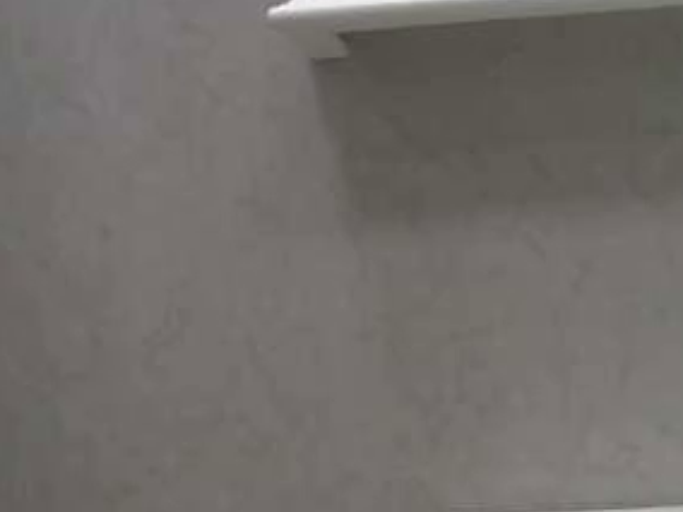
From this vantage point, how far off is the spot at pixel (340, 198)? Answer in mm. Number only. 735
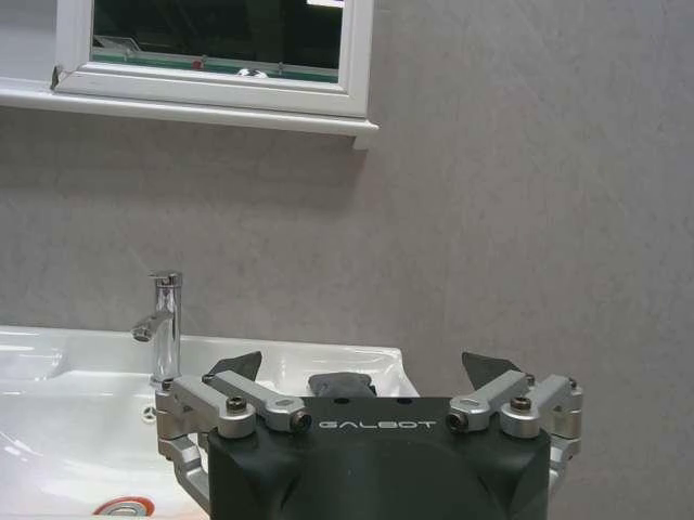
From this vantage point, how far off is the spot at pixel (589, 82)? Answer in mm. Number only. 773
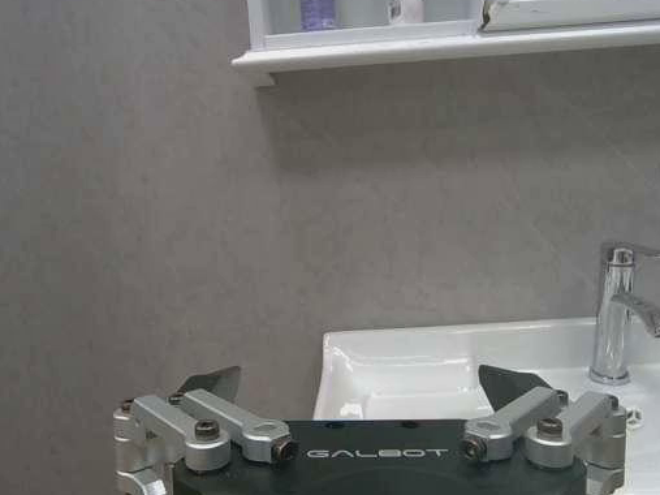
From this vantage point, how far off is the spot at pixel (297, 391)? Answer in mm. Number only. 785
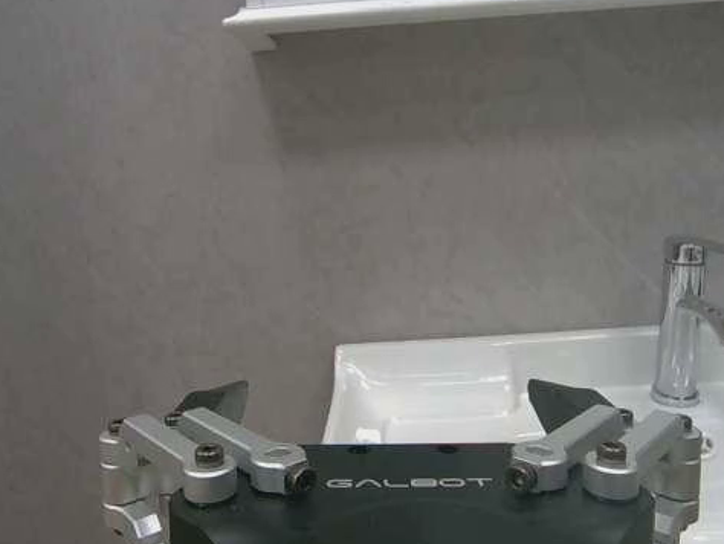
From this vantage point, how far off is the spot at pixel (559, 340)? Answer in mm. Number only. 723
